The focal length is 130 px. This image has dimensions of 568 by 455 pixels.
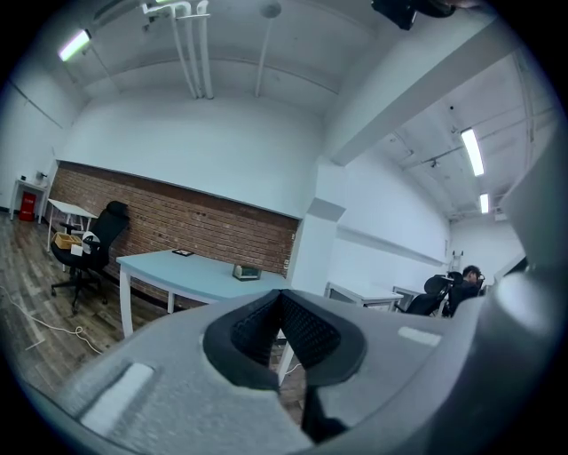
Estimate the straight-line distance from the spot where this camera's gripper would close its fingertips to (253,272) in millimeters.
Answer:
978

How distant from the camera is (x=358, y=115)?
948mm

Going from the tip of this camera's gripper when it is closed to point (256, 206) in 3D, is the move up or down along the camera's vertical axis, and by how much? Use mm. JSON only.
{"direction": "up", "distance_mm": 260}

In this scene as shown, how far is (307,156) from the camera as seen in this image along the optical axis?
160.6 centimetres

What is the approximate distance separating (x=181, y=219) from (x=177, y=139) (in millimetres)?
983

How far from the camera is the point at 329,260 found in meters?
1.452

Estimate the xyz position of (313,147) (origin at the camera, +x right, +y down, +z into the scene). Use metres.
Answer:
(0.431, -1.073, 1.653)

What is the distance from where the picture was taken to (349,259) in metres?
1.760

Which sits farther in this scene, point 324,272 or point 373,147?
point 373,147

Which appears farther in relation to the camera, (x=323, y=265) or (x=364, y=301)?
(x=323, y=265)

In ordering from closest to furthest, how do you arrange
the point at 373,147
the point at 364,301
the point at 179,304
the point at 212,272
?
1. the point at 212,272
2. the point at 364,301
3. the point at 179,304
4. the point at 373,147

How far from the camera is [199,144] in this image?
4.172 ft

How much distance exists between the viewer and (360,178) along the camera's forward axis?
1844 millimetres

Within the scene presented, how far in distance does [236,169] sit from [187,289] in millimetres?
1232

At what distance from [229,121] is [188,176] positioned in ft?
2.899

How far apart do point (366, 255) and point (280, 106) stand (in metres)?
2.615

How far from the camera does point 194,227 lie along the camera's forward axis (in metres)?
1.314

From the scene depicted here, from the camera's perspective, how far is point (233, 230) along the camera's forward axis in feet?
4.653

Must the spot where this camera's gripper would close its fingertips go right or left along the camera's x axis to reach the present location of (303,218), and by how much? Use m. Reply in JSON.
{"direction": "right", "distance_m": 0.226}

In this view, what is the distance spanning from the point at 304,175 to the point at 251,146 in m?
0.729

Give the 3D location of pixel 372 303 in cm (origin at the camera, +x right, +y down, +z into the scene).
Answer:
(93.3, 80.7, 112.0)

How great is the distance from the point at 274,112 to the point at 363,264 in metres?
2.589

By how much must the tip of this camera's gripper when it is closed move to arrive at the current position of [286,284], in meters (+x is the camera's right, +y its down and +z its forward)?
(0.027, 0.460, 0.993)

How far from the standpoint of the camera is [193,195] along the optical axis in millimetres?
1337

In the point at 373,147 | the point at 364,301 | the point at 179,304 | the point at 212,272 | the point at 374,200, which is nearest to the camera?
the point at 212,272

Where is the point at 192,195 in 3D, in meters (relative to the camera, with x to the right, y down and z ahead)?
(-1.017, -0.336, 1.333)
